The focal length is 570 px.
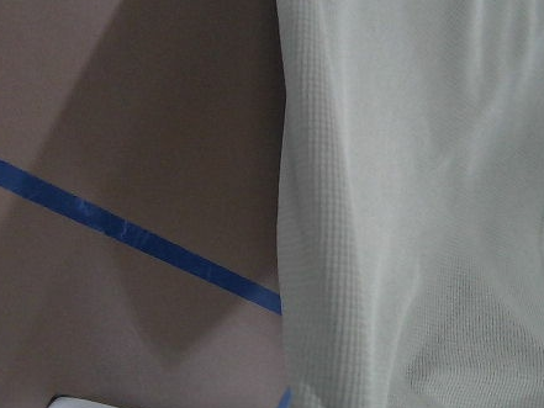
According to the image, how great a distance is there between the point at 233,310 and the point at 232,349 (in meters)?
0.02

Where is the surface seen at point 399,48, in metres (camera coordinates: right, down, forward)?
(0.066, -0.080, 0.296)

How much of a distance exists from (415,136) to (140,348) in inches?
7.06

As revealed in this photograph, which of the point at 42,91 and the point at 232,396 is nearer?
the point at 42,91

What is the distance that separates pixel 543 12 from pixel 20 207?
0.31m

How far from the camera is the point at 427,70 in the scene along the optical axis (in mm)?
307

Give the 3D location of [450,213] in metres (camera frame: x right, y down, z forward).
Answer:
(0.105, 0.006, 0.333)

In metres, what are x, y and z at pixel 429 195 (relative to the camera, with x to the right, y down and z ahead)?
(0.089, -0.005, 0.322)

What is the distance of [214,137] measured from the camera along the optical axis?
0.887 feet

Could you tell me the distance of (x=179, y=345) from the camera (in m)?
0.29

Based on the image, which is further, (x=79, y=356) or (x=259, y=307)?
(x=259, y=307)

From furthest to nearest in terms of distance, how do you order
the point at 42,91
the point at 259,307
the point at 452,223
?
1. the point at 452,223
2. the point at 259,307
3. the point at 42,91

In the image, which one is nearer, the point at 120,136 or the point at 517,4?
the point at 120,136

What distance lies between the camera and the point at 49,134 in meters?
0.24

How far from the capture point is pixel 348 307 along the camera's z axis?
0.18m

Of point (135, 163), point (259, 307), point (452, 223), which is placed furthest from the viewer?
point (452, 223)

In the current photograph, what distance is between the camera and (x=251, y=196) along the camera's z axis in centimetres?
28.6

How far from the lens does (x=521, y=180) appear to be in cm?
35.9

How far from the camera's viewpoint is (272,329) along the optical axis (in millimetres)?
312

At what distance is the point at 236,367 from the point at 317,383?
140mm

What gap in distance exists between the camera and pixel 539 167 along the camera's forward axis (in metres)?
0.36

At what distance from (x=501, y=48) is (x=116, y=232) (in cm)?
23.8
